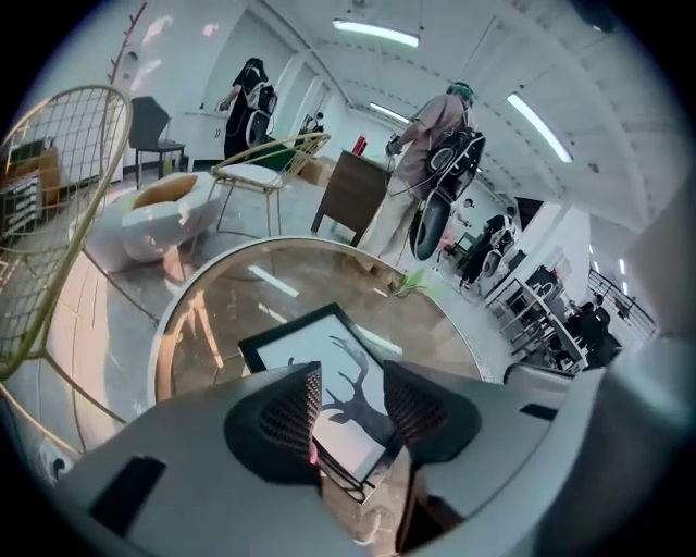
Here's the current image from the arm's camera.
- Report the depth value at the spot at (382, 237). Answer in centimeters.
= 110.3
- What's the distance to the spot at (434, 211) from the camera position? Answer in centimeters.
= 93.1
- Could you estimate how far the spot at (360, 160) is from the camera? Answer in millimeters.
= 1056
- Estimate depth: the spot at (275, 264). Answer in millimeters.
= 333
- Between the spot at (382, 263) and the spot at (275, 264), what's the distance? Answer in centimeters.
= 29.8
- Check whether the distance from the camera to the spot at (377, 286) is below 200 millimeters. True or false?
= False.
